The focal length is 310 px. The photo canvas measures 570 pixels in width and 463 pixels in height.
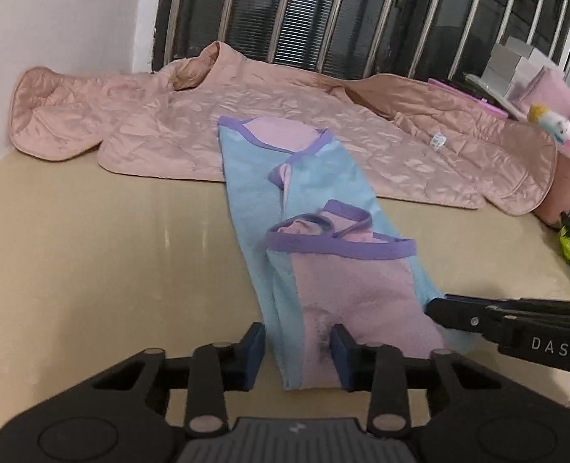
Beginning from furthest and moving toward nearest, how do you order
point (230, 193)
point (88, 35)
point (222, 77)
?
point (222, 77) > point (88, 35) > point (230, 193)

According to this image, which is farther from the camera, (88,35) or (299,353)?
(88,35)

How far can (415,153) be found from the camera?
0.49 metres

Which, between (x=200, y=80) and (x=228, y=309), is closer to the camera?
(x=228, y=309)

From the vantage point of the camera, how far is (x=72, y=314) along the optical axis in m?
0.16

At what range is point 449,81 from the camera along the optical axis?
754mm

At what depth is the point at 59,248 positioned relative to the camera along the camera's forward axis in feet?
0.65

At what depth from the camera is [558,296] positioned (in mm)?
267

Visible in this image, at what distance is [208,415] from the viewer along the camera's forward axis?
5.9 centimetres

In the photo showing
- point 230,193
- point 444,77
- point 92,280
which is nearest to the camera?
point 92,280

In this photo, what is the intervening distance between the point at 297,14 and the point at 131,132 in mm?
629

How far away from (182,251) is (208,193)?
0.271 ft

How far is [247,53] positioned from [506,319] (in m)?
0.85

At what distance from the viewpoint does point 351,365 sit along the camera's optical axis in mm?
96

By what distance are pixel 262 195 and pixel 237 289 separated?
0.345 ft

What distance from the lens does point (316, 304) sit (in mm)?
171

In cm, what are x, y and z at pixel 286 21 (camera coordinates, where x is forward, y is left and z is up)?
(71.4, 0.3, 56.8)

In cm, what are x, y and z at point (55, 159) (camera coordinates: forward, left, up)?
(29.2, 27.0, 9.0)

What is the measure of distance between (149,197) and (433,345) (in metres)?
0.26

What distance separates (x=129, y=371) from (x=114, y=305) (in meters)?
0.11

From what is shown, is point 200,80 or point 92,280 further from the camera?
point 200,80

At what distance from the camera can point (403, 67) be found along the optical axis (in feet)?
2.62

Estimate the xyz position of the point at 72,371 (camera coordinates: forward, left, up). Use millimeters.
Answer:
(130, 117, -73)
